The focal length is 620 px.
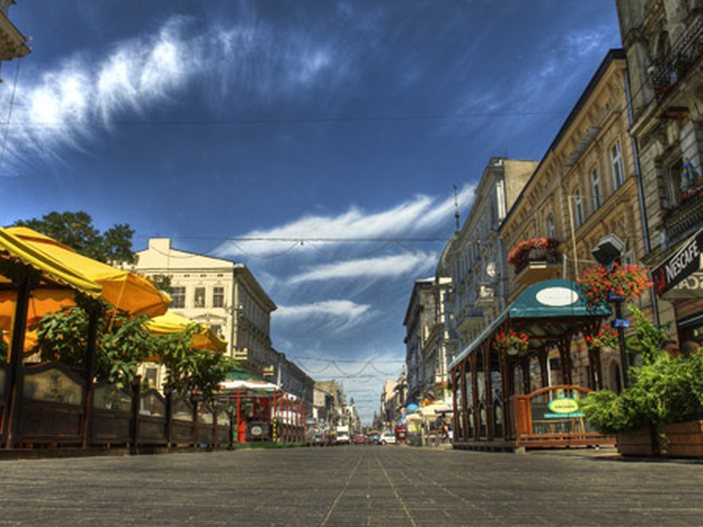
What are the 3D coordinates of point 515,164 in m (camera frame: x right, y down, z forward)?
(9.84, -5.92, 37.39)

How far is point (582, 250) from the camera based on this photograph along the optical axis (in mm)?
23850

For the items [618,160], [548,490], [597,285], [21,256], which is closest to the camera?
[548,490]

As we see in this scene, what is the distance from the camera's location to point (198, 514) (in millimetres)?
2364

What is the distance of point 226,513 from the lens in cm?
244

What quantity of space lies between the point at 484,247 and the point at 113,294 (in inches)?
1264

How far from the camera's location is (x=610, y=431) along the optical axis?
28.3ft

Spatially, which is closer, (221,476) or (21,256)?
(221,476)

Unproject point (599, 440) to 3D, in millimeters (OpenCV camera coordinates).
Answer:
(5469, 3912, 13713)

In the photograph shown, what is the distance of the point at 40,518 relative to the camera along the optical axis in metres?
2.17

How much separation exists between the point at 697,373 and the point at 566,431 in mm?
7343

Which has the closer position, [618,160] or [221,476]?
[221,476]

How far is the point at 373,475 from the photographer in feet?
17.1

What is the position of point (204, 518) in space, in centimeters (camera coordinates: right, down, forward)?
(-54, 93, 229)

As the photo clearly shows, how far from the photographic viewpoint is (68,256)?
10.1 m

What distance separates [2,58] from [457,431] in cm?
2041

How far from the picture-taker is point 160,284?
115ft

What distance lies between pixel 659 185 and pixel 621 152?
324cm

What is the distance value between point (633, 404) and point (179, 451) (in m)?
9.68

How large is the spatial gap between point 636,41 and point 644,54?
0.53 meters

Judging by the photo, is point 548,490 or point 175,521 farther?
point 548,490

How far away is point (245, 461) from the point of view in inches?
314

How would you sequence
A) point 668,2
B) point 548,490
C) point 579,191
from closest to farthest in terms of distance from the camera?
1. point 548,490
2. point 668,2
3. point 579,191
